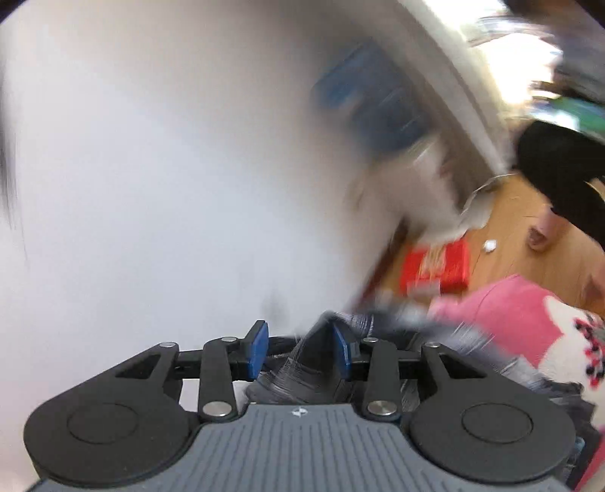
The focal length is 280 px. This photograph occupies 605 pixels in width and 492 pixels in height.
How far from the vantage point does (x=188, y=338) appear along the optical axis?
0.755 m

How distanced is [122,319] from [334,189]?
2.490 feet

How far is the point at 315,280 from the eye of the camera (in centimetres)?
91.5

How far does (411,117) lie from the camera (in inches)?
28.17

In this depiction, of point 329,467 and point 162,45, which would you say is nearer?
point 329,467

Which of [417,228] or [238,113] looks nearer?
[238,113]

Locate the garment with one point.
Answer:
(310, 363)

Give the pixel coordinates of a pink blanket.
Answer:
[507,314]

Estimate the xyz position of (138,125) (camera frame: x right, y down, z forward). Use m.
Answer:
(-0.422, -0.348, 0.592)

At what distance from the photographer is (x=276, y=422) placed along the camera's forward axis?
0.055 meters

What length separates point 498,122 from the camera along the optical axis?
724 mm

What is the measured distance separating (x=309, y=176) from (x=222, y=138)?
29.3 cm

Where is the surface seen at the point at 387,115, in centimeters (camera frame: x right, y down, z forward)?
(25.7, -42.3, 73.7)

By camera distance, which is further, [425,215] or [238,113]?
[425,215]

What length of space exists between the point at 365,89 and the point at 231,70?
1.289 ft

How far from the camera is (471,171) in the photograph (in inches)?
30.47

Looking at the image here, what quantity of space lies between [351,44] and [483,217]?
69.8cm

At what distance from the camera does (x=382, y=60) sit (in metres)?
0.613

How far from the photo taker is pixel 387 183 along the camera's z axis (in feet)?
3.007
